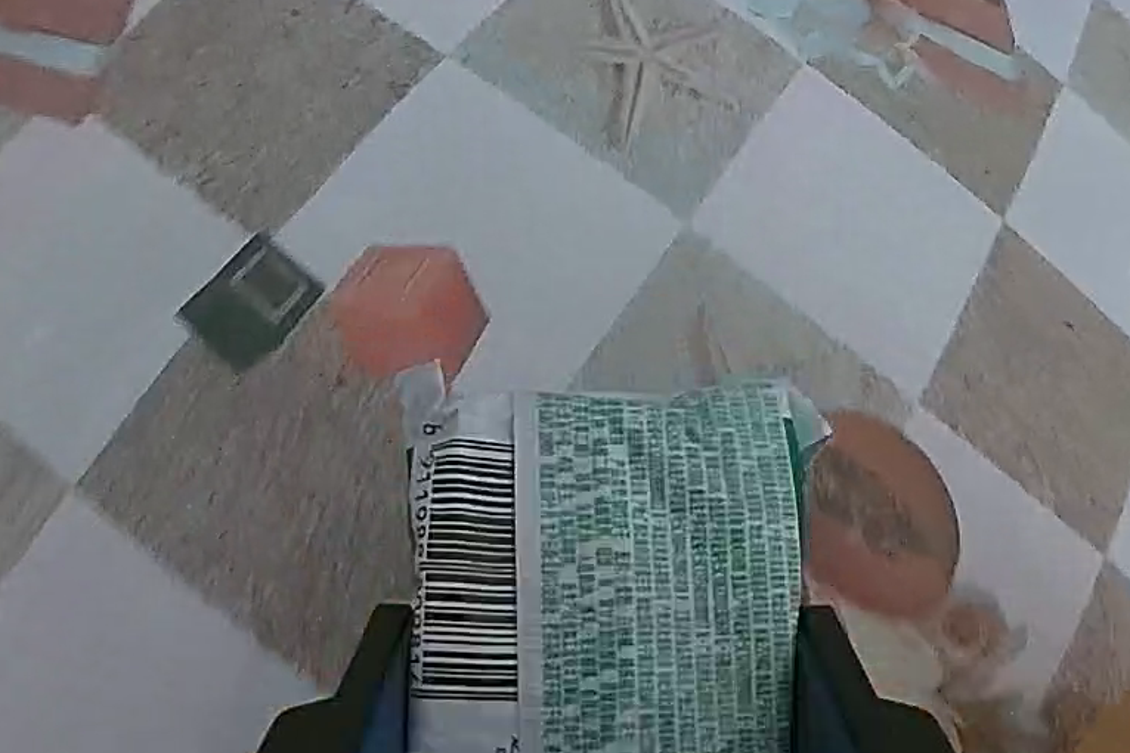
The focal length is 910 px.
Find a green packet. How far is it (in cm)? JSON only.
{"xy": [612, 551], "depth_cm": 11.3}
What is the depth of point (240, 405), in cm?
16.5
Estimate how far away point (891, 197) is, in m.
0.211
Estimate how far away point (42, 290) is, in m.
0.161
